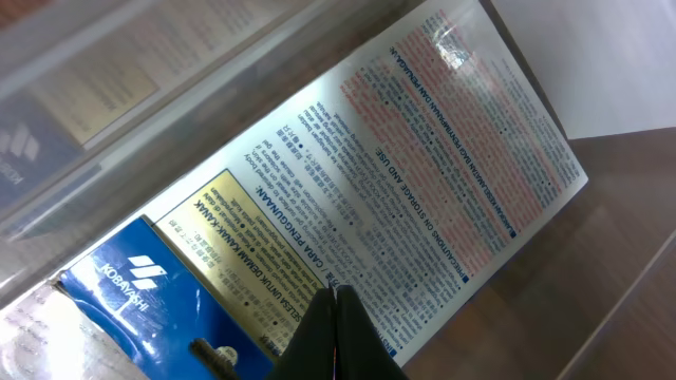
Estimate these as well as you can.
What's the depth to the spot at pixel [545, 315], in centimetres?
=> 18.5 centimetres from the camera.
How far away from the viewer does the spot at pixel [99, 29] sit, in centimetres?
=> It's 12.3 centimetres away.
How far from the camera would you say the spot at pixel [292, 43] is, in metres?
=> I'd say 0.143 metres.
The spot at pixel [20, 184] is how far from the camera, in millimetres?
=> Roughly 118 millimetres from the viewpoint.
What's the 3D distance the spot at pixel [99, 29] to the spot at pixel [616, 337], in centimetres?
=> Best guess: 30.2 centimetres.
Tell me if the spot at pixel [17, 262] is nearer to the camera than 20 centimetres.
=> yep
